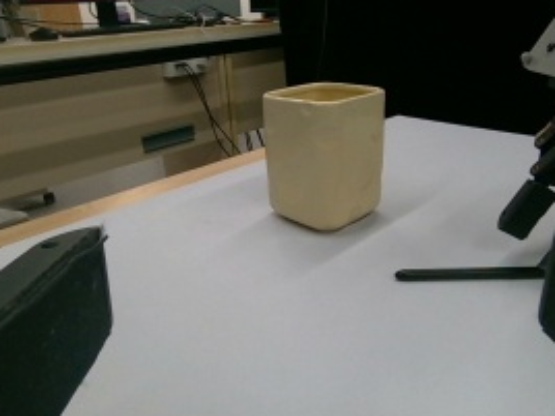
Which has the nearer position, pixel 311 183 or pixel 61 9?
pixel 311 183

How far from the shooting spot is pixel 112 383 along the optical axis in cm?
23.4

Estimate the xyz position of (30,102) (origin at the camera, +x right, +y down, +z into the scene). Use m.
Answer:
(-0.728, -0.310, 1.317)

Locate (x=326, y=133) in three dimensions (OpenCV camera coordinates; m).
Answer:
(0.036, -0.055, 0.336)

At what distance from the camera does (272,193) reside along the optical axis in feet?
1.303

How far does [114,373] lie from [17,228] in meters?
0.303

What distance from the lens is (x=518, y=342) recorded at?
0.245 metres

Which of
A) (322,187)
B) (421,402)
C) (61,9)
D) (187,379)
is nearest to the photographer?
(421,402)

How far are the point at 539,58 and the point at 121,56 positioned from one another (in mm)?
1103

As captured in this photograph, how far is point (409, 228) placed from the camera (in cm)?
37.7

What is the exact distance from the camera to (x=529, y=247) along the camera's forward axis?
1.104 feet

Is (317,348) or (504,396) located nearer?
(504,396)

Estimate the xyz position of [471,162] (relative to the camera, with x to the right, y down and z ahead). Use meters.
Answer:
(0.223, -0.052, 0.517)

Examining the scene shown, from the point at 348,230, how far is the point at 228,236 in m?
0.102

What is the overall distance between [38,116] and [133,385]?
133.7 cm

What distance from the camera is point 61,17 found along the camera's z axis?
5.917ft

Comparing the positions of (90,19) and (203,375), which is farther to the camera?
(90,19)

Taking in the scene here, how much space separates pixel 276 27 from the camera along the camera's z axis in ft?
5.128

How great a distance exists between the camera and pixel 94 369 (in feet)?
0.801

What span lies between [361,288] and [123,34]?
1485 millimetres

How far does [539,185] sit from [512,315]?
95 mm

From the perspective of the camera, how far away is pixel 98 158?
4.966 feet

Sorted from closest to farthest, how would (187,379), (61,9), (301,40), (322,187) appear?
(187,379), (322,187), (301,40), (61,9)
